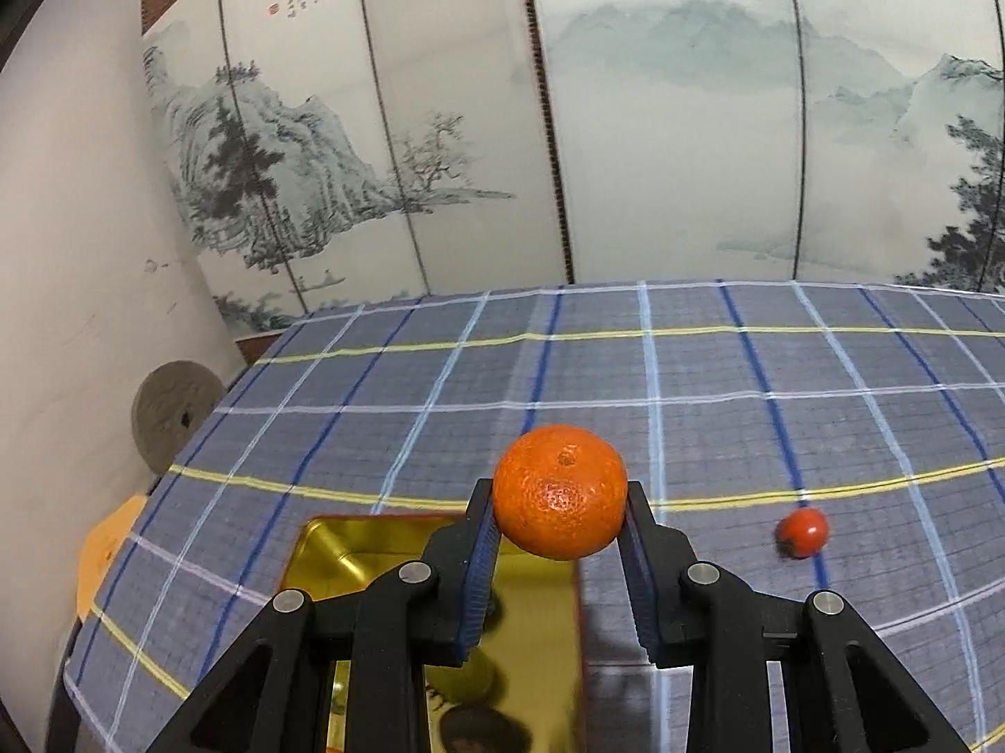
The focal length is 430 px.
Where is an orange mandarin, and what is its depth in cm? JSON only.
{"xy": [559, 491], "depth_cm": 9.7}
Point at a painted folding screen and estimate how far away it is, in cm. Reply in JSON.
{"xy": [625, 120], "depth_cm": 68.2}
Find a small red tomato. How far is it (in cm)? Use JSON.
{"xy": [803, 532], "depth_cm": 21.2}
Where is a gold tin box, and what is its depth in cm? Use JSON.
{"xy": [327, 546], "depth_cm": 24.4}
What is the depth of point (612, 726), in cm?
16.4
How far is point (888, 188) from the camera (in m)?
0.60
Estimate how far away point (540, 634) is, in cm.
21.4
